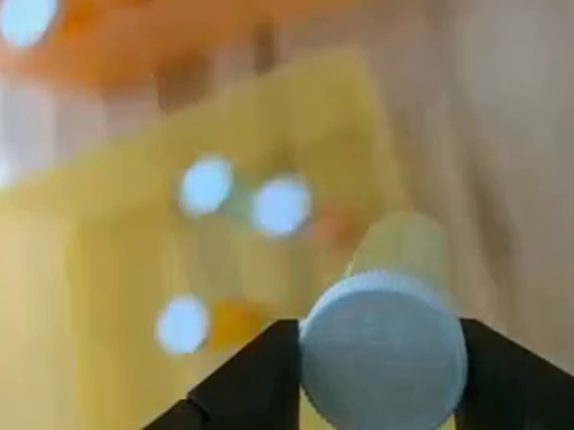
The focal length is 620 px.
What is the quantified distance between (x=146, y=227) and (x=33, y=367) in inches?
4.78

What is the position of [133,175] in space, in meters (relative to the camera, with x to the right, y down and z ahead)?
(-0.098, -0.025, 0.411)

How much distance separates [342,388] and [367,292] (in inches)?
0.60

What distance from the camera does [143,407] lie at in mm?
377

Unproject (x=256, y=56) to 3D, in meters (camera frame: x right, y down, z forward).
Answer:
(-0.018, -0.097, 0.388)

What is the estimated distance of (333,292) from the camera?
97 millimetres

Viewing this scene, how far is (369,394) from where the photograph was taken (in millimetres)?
93

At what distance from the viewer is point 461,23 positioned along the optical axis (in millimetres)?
334

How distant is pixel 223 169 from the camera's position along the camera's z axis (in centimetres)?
30.6

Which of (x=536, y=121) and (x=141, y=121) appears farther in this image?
(x=141, y=121)

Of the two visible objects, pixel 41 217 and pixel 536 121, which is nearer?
pixel 536 121

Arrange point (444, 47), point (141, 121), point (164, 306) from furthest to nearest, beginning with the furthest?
point (141, 121) → point (164, 306) → point (444, 47)

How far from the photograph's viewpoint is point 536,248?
0.978ft

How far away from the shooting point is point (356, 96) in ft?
1.160

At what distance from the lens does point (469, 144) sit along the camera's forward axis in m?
0.321

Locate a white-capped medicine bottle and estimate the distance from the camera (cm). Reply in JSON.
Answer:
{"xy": [381, 354], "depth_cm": 9.3}

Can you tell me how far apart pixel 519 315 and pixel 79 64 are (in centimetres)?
29.7

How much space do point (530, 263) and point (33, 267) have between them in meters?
0.323
